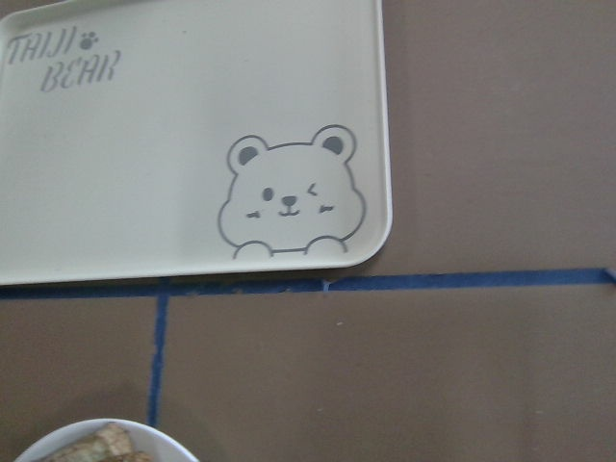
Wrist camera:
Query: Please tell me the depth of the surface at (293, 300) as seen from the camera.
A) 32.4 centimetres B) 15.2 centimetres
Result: A
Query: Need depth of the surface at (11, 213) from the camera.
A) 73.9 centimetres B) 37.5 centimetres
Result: B
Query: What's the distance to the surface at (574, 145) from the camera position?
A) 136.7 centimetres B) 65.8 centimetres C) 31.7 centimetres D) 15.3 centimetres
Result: C
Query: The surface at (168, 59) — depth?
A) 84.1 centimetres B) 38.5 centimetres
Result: B
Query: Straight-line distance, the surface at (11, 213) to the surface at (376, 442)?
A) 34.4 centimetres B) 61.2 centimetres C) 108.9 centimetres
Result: A
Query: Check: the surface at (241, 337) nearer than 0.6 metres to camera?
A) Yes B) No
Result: A
